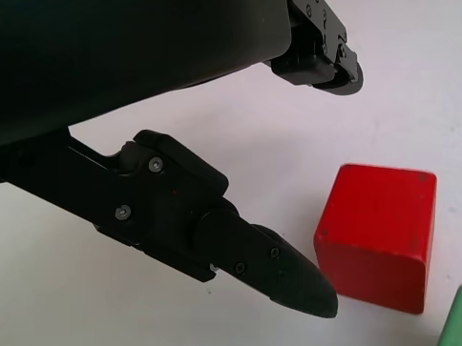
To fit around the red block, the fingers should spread five centimetres.
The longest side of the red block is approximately seven centimetres.
